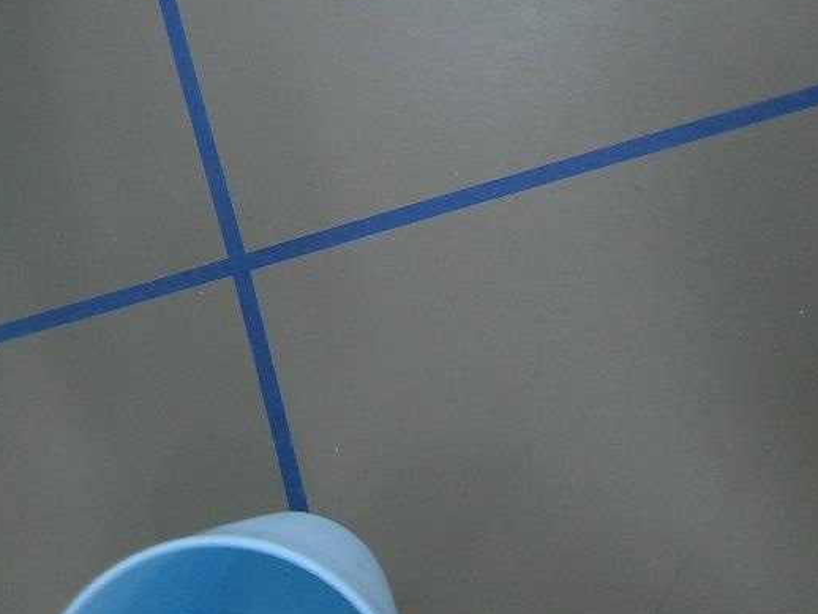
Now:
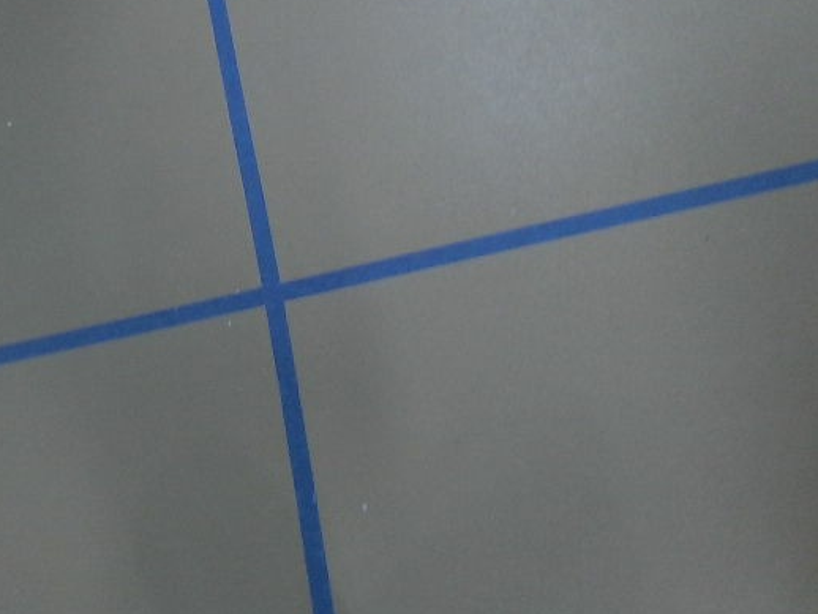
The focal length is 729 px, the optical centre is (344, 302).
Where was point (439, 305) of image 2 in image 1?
[393, 265]
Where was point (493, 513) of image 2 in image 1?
[449, 450]
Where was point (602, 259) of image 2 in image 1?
[540, 214]
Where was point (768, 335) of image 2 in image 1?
[691, 276]
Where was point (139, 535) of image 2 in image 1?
[137, 489]
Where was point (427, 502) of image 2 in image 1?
[390, 444]
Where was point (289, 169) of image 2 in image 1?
[246, 144]
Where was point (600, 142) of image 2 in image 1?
[536, 102]
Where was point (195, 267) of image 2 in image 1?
[165, 243]
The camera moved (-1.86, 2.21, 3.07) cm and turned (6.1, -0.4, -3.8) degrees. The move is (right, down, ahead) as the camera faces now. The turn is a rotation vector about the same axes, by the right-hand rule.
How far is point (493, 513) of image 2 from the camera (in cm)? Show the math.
Match in image 1: (449, 450)
Lens distortion: small
With the camera's turn undone = (449, 450) rotated by (-6.1, 0.4, 3.8) degrees = (444, 540)
Disparity in x = 444 - 493 = -49 px
Pixels from centre = 444 - 344 = 100 px
Depth = (focal length × move right - pixels from centre × move ahead) / disparity = (729 × (-1.86) - 100 × 3.07) / (-49) = (-1355.94 - 307) / (-49) = -1662.94 / (-49) = 33.9 cm
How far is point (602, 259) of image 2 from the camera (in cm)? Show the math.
Match in image 1: (540, 214)
Lens distortion: small
With the camera's turn undone = (540, 214) rotated by (-6.1, 0.4, 3.8) degrees = (547, 305)
Disparity in x = 547 - 602 = -55 px
Pixels from centre = 547 - 344 = 203 px
Depth = (focal length × move right - pixels from centre × move ahead) / disparity = (729 × (-1.86) - 203 × 3.07) / (-55) = (-1355.94 - 623.21) / (-55) = -1979.15 / (-55) = 36.0 cm
